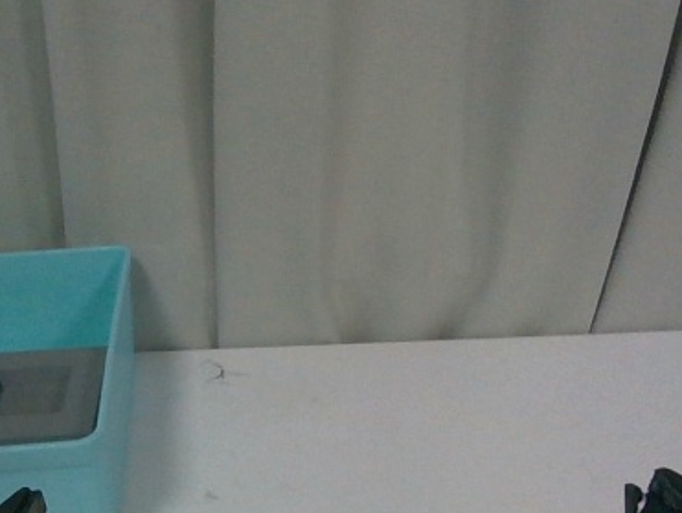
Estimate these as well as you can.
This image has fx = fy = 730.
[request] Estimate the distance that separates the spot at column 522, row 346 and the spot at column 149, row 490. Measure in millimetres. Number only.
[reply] 338
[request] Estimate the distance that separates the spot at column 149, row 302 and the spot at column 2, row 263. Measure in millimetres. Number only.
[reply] 117
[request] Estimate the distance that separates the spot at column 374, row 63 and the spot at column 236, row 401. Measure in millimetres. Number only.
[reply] 261
